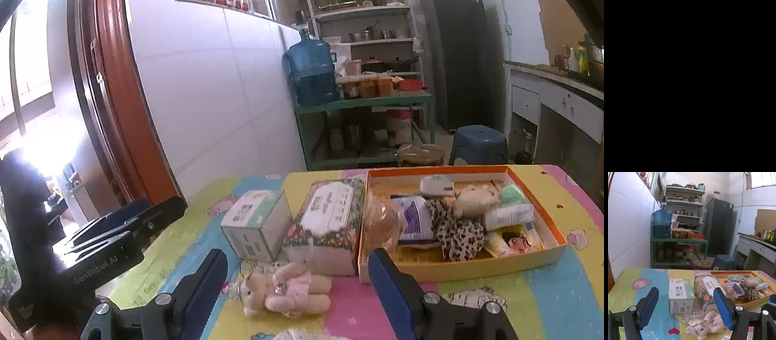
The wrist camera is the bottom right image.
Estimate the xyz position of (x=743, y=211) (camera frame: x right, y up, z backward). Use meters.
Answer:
(1.309, 1.138, -1.991)

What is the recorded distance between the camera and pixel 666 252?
1947 millimetres

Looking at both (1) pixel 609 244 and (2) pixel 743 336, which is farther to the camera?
(1) pixel 609 244

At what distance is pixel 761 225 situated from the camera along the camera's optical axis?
1513mm

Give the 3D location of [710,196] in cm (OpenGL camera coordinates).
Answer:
(55.4, 177.3, -243.9)

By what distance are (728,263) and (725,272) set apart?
0.79m

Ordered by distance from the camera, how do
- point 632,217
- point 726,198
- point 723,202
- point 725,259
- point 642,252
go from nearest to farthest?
point 632,217, point 642,252, point 725,259, point 723,202, point 726,198

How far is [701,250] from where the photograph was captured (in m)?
2.87

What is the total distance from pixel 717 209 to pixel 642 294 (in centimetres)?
235.3

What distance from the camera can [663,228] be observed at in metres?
1.25

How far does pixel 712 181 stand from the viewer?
2.29 m

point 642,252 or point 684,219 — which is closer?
point 642,252

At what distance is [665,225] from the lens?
1241 millimetres

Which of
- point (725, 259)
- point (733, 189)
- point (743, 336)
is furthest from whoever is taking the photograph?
point (733, 189)

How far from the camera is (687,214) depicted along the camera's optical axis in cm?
244.0

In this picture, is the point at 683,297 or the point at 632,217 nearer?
the point at 683,297

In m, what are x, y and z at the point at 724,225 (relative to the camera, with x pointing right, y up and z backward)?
(0.833, 0.794, -2.289)

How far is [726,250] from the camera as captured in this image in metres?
2.58

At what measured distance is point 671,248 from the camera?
2088mm

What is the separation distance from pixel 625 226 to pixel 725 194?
3.12m

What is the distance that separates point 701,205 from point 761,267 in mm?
1968

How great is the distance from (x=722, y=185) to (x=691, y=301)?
11.023 feet

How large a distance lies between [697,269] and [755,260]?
1.00 meters
